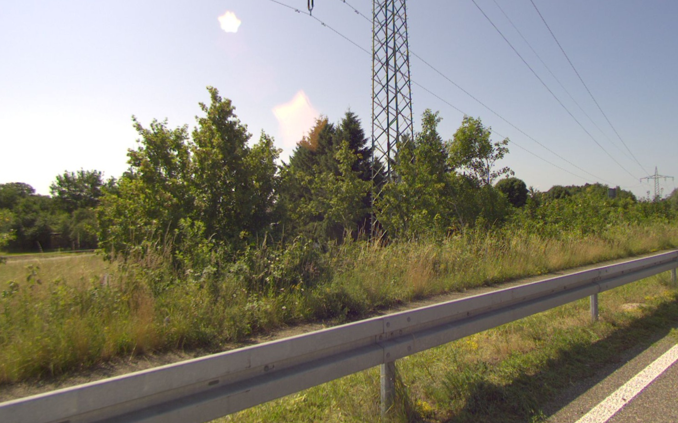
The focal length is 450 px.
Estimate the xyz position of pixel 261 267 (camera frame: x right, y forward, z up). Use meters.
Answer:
(-1.27, 7.44, -0.89)

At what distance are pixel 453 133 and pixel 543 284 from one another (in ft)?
49.1

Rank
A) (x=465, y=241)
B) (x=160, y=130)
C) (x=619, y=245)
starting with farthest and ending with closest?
1. (x=619, y=245)
2. (x=465, y=241)
3. (x=160, y=130)

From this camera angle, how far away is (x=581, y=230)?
53.0 ft

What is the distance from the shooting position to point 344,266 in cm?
883

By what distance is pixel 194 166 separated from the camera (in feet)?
28.7

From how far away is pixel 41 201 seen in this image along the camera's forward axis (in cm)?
7404

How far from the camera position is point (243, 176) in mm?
9747

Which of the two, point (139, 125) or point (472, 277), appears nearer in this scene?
point (139, 125)

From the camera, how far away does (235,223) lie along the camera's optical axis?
30.5ft

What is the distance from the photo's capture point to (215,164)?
8.79m

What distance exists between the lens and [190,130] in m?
9.32

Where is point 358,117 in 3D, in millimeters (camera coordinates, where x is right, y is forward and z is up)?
(1913, 44080, 8900)

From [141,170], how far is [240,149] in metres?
2.13

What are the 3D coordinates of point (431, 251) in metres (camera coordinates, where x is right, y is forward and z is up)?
(2.21, 10.77, -0.92)

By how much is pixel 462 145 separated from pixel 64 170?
7609cm

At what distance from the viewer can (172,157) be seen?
1028cm

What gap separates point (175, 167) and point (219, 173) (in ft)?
4.50

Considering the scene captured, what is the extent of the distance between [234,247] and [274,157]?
3216 millimetres

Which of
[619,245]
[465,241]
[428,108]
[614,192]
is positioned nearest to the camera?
[465,241]

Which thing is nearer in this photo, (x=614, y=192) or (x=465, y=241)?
(x=465, y=241)

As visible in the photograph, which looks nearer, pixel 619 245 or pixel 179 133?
pixel 179 133

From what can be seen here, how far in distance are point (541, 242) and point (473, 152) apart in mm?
9637
